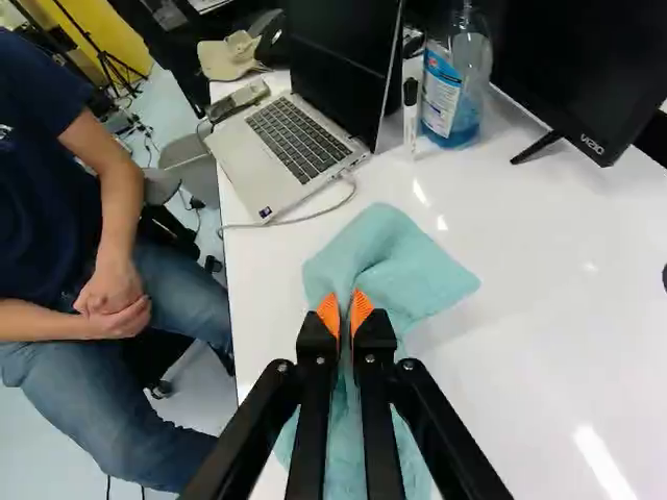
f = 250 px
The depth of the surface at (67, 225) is 54 cm.
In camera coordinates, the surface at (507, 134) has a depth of 38 cm.
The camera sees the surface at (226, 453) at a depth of 9 cm.
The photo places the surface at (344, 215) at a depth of 37 cm.
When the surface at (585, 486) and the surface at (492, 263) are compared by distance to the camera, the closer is the surface at (585, 486).
